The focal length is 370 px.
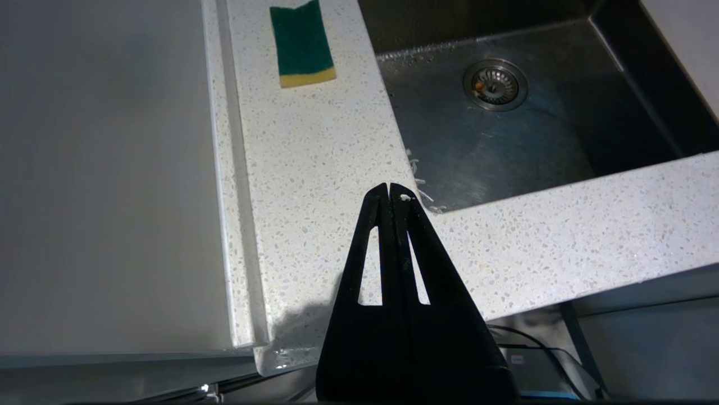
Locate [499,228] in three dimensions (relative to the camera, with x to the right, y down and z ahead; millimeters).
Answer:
(125, 19, 332)

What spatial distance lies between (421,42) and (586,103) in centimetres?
31.9

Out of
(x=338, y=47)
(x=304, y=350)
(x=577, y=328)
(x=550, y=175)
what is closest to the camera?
(x=304, y=350)

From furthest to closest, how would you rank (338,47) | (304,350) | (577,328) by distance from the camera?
(577,328) → (338,47) → (304,350)

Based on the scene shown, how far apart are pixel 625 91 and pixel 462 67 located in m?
0.292

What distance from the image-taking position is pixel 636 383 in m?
0.845

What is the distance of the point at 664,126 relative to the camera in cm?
60.8

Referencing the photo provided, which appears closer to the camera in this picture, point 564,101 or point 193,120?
point 193,120

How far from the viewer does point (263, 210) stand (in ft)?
1.112

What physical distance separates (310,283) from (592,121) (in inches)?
23.31

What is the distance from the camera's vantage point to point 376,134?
366mm

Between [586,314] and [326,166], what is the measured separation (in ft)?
3.120

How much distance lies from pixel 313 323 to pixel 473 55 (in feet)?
1.988

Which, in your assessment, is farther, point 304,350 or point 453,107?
point 453,107

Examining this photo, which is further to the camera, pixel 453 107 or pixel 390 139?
pixel 453 107

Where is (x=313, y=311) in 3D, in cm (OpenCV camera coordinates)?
(-4.1, 8.9, 30.9)

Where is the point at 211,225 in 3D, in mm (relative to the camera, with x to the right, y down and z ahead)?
(-118, 14, 285)

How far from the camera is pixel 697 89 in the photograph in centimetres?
40.0

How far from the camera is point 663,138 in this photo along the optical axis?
61.2 centimetres

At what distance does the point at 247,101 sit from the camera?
382 mm

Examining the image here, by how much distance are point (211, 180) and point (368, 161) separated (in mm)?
145

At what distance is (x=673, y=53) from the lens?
0.422 metres

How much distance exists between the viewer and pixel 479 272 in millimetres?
320
